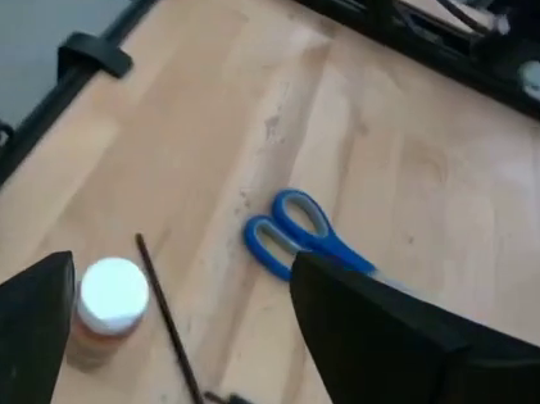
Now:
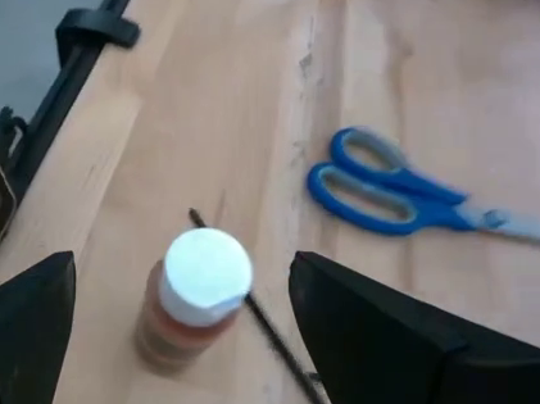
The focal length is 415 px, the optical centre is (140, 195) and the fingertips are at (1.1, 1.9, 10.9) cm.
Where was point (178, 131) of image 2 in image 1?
[144, 162]
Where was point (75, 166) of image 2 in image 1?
[46, 175]
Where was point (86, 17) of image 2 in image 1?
[87, 42]
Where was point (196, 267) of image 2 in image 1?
[105, 288]
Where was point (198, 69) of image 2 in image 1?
[174, 110]
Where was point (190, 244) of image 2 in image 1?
[105, 269]
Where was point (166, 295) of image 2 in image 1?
[79, 305]
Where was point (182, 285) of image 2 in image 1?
[90, 300]
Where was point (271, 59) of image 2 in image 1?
[243, 113]
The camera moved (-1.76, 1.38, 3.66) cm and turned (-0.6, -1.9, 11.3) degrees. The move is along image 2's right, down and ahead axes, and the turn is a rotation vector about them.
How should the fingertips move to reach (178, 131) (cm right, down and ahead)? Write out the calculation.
Match in image 1: (144, 162)
Lens distortion: small
With the camera's turn undone = (144, 162) rotated by (0.6, 1.9, -11.3) degrees = (151, 156)
Parallax in x = 151 - 178 = -27 px
Pixels from centre = 151 - 140 = 11 px
Depth = (focal length × move right - pixels from centre × move ahead) / parallax = (415 × (-1.76) - 11 × 3.66) / (-27) = (-730.4 - 40.26) / (-27) = -770.66 / (-27) = 28.5 cm
Right of the camera = (x - centre x) × depth / focal length = (178 - 140) × 28.5 / 415 = 2.6 cm
Down from the camera = (y - centre y) × depth / focal length = (131 - 195) × 28.5 / 415 = -4.4 cm
From the fingertips = (right, down, depth) - fingertips = (2.6, -4.4, 28.5) - (1.1, 1.9, 10.9) = (1.5, -6.3, 17.6) cm
Between the fingers? no
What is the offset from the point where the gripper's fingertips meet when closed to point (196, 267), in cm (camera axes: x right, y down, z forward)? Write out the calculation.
Match in image 1: (105, 288)
Lens distortion: small
With the camera's turn undone = (105, 288) rotated by (0.6, 1.9, -11.3) degrees = (137, 287)
Parallax in x = 137 - 196 = -59 px
Pixels from centre = 137 - 140 = -3 px
Depth = (focal length × move right - pixels from centre × move ahead) / parallax = (415 × (-1.76) - (-3) × 3.66) / (-59) = (-730.4 - (-10.98)) / (-59) = -719.42 / (-59) = 12.2 cm
Right of the camera = (x - centre x) × depth / focal length = (196 - 140) × 12.2 / 415 = 1.6 cm
Down from the camera = (y - centre y) × depth / focal length = (267 - 195) × 12.2 / 415 = 2.1 cm
From the fingertips = (right, down, depth) - fingertips = (1.6, 2.1, 12.2) - (1.1, 1.9, 10.9) = (0.5, 0.2, 1.3) cm
Between the fingers? maybe
